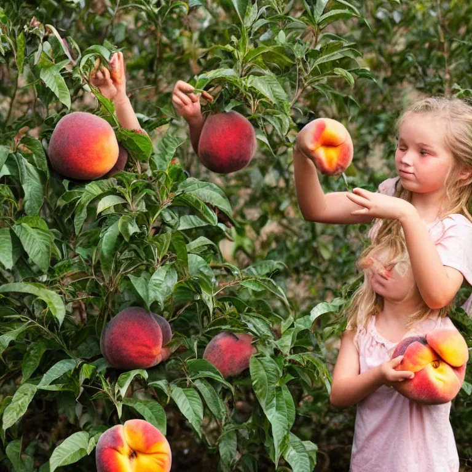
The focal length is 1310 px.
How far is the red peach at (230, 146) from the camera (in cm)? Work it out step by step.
Edges: (227, 112), (227, 173)
Physical size ~ 11.9 cm
Size in the image = 173 - 112 = 61 px
Depth = focal length * physical size / size in the image = 1310 * 11.9 / 61 = 255.6 cm
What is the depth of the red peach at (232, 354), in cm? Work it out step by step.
Edges: (203, 353), (255, 353)
Physical size ~ 9.6 cm
Size in the image = 255 - 203 = 52 px
Depth = focal length * physical size / size in the image = 1310 * 9.6 / 52 = 241.8 cm
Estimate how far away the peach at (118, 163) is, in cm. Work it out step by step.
Edges: (120, 143), (104, 178)
Physical size ~ 7.3 cm
Size in the image = sqrt((120 - 104)**2 + (178 - 143)**2) = 38 px
Depth = focal length * physical size / size in the image = 1310 * 7.3 / 38 = 251.7 cm
